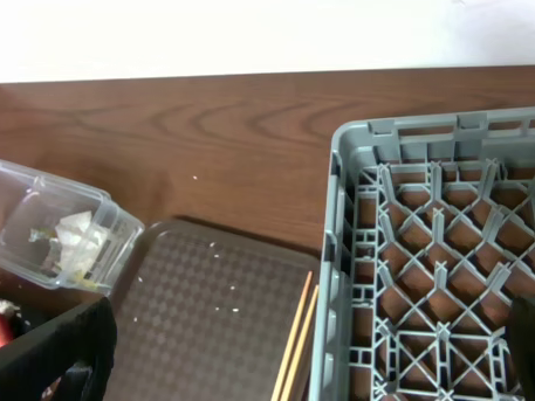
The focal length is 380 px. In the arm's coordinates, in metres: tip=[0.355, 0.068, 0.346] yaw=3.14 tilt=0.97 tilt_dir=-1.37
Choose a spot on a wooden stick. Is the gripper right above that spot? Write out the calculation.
Wooden stick: pixel (306, 290)
Spot straight below the gripper: (408, 382)
Gap right in the picture ≈ -0.110 m
Gap up in the picture ≈ 0.100 m
Picture right, in the arm's axes = (cos(yaw), sin(yaw)) = (cos(3.14), sin(3.14)) = (-1.000, 0.002)
Picture up, in the arm's axes = (-sin(yaw), cos(yaw)) = (-0.002, -1.000)
Move = gap right · picture right + gap up · picture up = -0.110 · (-1.000, 0.002) + 0.100 · (-0.002, -1.000) = (0.110, -0.100) m
Goal = tip + move = (0.355, 0.068) + (0.110, -0.100) = (0.465, -0.032) m
Distance to move = √(0.110² + (-0.100)²) = 0.149 m
Lined up (within 0.02 m)? 0.149 ≥ 0.02, so no
